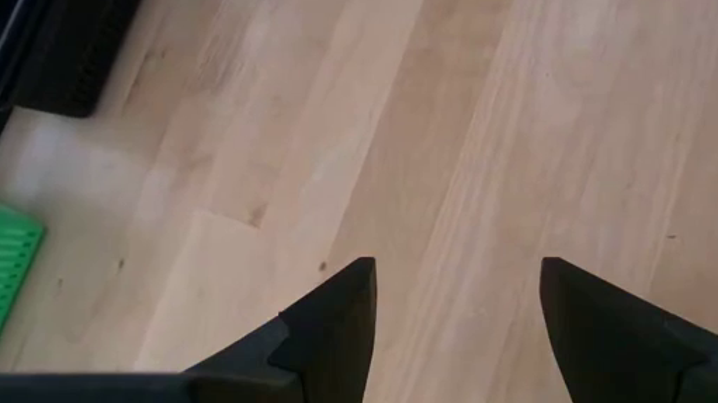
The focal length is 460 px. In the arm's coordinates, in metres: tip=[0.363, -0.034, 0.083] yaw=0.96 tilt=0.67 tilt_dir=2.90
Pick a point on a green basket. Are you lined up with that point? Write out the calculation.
Green basket: at (2, 235)
Going straight down, the gripper lands at: (502, 302)
Error right in the image ≈ -0.299 m
Error up in the image ≈ 0.045 m
Image right, in the arm's axes = (cos(yaw), sin(yaw)) = (cos(0.96), sin(0.96)) = (0.574, 0.819)
Image up, in the arm's axes = (-sin(yaw), cos(yaw)) = (-0.819, 0.574)
Move = error right * image right + error up * image up = -0.299 * (0.574, 0.819) + 0.045 * (-0.819, 0.574) = (-0.208, -0.219) m
New position = tip + move = (0.363, -0.034) + (-0.208, -0.219) = (0.155, -0.253) m
Length of the move = sqrt((-0.208)^2 + (-0.219)^2) = 0.302 m
Lined up (within 0.02 m)? 0.302 >= 0.02, so no
